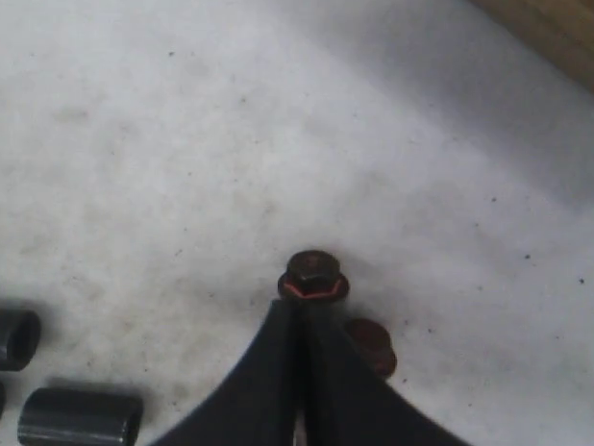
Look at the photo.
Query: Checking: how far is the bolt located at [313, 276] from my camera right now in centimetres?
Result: In camera coordinates, the bolt located at [313, 276] has a depth of 13.6 cm.
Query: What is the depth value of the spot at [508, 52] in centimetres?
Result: Measured from the camera, the spot at [508, 52] is 12.3 cm away.
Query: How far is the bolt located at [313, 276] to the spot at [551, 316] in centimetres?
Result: Between the bolt located at [313, 276] and the spot at [551, 316], the distance is 7.9 cm.
